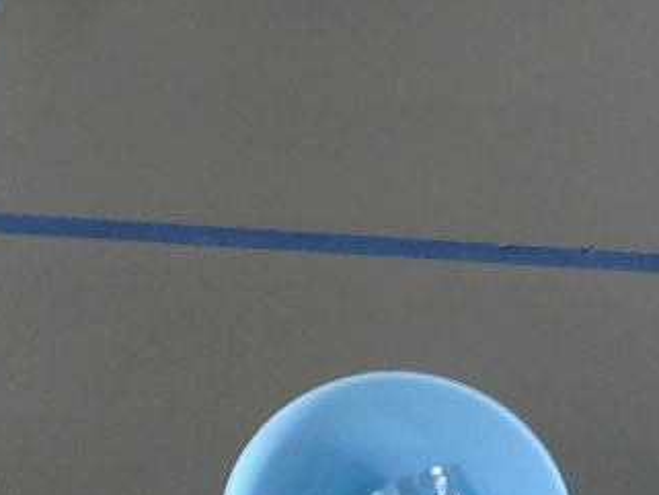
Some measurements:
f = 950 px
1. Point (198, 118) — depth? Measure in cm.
About 40.8 cm from the camera.
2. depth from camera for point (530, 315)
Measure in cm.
Estimated at 33.9 cm.
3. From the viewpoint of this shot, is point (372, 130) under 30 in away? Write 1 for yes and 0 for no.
1
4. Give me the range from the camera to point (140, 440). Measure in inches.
The depth is 12.3 in.
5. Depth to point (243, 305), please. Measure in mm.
345 mm from the camera.
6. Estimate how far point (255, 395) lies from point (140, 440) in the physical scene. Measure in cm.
Roughly 4.0 cm in a straight line.
